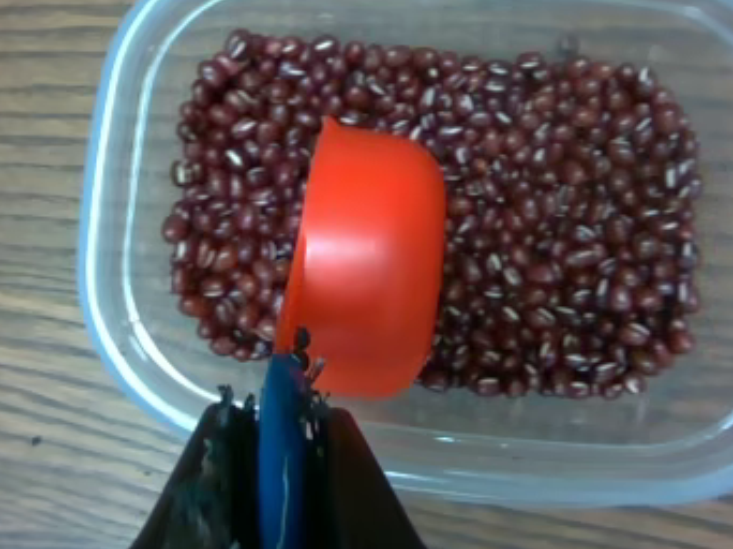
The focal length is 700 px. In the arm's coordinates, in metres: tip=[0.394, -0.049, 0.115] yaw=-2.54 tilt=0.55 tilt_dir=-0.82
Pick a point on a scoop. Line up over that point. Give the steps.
Scoop: pixel (361, 299)
Where the gripper would land: (299, 443)
Error right in the picture ≈ 0.009 m
Error up in the picture ≈ 0.018 m
Picture right, in the arm's axes = (cos(yaw), sin(yaw)) = (cos(-2.54), sin(-2.54)) = (-0.824, -0.566)
Picture up, in the arm's axes = (-sin(yaw), cos(yaw)) = (0.566, -0.824)
Move = error right · picture right + error up · picture up = 0.009 · (-0.824, -0.566) + 0.018 · (0.566, -0.824) = (0.003, -0.020) m
Target = tip + move = (0.394, -0.049) + (0.003, -0.020) = (0.397, -0.069) m
Length of the move = √(0.003² + (-0.020)²) = 0.02022 m
Lined up to begin with (within 0.02 m)? 0.02022 ≥ 0.02, so no
